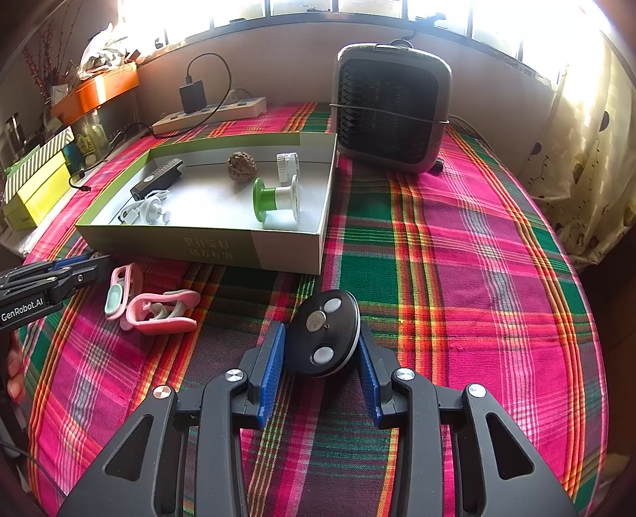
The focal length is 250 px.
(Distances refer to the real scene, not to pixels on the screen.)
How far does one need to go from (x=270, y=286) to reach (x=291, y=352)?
0.168 feet

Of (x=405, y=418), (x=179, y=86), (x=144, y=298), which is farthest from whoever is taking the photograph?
(x=179, y=86)

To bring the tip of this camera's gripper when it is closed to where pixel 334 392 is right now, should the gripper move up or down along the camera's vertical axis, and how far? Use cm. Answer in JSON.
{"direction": "down", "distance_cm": 2.5}

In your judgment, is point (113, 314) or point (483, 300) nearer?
point (113, 314)

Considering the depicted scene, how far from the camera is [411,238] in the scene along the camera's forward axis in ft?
0.57

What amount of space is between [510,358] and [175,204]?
30.3 cm

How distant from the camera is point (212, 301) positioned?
142 millimetres

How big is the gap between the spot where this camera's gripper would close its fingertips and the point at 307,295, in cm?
2.5

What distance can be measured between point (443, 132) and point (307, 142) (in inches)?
5.33

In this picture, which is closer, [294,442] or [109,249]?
[294,442]

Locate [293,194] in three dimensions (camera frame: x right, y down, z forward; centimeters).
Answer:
(-1.5, -4.9, 16.1)

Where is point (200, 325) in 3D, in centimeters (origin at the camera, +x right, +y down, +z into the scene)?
(-6.9, 3.5, 13.2)

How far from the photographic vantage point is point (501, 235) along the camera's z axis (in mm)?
178

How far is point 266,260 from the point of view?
147 mm

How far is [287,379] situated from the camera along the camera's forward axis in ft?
0.37

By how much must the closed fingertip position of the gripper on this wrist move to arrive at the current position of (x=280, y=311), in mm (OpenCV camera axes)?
(-22, -11, 9)

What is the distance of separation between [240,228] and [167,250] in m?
0.07

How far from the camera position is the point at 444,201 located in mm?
203

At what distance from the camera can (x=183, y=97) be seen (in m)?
0.36

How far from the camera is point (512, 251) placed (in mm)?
165

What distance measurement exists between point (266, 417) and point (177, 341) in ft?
0.28

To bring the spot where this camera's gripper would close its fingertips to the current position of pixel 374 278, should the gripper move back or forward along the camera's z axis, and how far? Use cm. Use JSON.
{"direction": "forward", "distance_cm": 2.2}

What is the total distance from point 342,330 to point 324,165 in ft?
0.61

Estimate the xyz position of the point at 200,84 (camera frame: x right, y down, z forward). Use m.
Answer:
(-0.240, -0.376, 0.360)

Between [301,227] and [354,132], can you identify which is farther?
[354,132]

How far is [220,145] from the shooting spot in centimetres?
23.3

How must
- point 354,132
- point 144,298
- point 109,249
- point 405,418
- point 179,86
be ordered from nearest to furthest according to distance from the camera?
1. point 405,418
2. point 144,298
3. point 109,249
4. point 354,132
5. point 179,86
